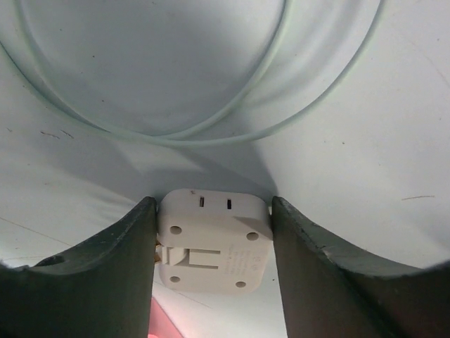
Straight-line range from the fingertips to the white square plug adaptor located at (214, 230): 0.6 inches.
